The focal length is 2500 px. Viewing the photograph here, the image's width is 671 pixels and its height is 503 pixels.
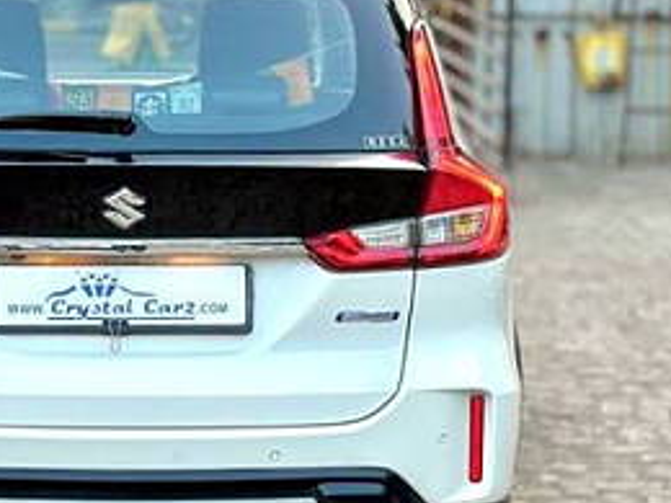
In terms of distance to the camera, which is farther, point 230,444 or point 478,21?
point 478,21

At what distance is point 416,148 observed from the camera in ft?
17.9

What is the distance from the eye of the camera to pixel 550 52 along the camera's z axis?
1591cm

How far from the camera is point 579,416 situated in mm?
8574

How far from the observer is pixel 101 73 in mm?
5766

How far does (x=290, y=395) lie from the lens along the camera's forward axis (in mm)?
5272

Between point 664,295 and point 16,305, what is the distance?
6.19 meters

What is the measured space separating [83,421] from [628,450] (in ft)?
10.7

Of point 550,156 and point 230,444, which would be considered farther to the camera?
point 550,156

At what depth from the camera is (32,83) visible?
552 centimetres

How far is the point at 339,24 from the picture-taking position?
5600mm

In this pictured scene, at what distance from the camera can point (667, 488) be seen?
25.0ft

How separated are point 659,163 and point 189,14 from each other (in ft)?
34.0

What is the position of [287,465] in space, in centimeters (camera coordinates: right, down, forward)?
(-10, 45, 528)

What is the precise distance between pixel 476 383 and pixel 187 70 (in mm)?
970

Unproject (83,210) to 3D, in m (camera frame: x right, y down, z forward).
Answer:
(-0.53, -0.09, 5.23)

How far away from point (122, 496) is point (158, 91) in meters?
0.93

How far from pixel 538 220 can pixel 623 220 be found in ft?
1.55

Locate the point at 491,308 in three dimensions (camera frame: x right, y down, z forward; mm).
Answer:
(339, 124, 5483)

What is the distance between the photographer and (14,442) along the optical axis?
5208 millimetres
